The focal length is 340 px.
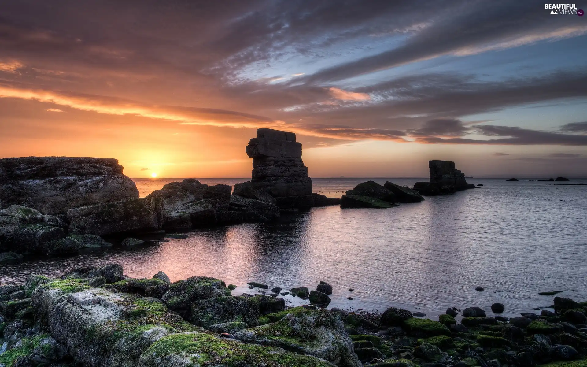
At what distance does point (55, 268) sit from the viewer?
9.12m

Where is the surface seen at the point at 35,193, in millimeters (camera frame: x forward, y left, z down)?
(13844, 10381, 387)

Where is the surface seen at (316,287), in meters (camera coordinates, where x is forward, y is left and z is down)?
(7.57, -0.51, 2.29)

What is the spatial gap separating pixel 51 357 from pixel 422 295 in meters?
6.37

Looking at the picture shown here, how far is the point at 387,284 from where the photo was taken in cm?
796

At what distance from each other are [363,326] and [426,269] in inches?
167

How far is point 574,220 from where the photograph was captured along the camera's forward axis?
19.6 metres

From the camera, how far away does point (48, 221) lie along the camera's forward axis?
12539 mm

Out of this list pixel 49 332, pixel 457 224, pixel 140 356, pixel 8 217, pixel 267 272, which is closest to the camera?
pixel 140 356

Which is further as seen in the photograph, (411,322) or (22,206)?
(22,206)

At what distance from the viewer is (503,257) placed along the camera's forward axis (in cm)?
1059

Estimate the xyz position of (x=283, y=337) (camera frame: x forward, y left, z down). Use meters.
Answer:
(3.65, 0.10, 1.63)

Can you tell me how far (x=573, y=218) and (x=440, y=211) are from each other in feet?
25.0

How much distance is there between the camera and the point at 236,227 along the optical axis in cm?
1805

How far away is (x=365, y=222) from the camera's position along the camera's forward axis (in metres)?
19.5

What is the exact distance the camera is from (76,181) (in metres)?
14.6

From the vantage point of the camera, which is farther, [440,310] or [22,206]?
[22,206]

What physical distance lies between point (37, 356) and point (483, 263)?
10.3 metres

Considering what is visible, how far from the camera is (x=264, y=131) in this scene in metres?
26.4

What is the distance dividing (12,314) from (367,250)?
946 cm

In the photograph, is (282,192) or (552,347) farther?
(282,192)

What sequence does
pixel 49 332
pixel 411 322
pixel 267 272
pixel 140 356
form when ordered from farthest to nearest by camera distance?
pixel 267 272 > pixel 411 322 > pixel 49 332 > pixel 140 356

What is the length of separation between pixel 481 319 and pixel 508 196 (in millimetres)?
46557
